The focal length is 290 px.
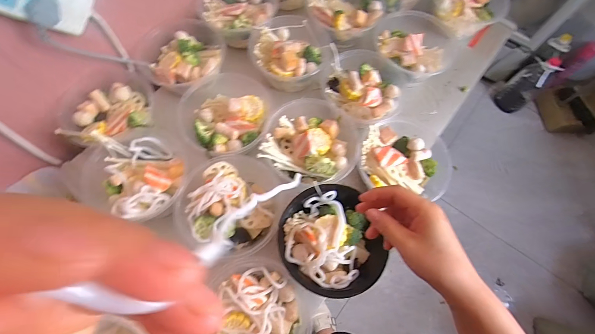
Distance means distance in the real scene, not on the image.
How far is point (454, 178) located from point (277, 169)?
1.36 meters

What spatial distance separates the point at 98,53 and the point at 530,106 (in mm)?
2141

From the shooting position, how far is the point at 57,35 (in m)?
0.47

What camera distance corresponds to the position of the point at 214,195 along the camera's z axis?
18.41 inches

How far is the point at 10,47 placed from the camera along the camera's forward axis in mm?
433

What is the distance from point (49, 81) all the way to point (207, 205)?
353 mm

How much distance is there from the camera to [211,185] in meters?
0.47

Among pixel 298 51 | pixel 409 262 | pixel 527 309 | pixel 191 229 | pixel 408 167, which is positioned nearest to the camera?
pixel 409 262

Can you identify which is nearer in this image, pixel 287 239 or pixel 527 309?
pixel 287 239

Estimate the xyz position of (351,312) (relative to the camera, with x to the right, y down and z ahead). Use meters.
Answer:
(0.233, 0.633, 1.264)

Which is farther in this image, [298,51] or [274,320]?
[298,51]

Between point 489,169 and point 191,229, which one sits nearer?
point 191,229

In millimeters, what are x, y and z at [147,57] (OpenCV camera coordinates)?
(-302, -220, 588)

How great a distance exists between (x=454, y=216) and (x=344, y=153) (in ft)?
4.31

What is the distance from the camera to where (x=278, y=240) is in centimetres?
44.0

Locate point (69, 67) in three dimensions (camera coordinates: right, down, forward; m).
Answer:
(-0.399, -0.174, 0.511)

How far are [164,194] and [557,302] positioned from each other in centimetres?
168.5

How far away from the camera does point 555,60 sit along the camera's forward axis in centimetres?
151.5

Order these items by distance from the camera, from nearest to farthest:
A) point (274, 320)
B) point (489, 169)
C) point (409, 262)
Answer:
point (409, 262) → point (274, 320) → point (489, 169)

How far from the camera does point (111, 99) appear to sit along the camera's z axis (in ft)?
1.82

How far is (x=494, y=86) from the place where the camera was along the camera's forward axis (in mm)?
1806

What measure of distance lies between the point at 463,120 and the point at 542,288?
0.95m

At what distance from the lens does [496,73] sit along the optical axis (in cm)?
176.1
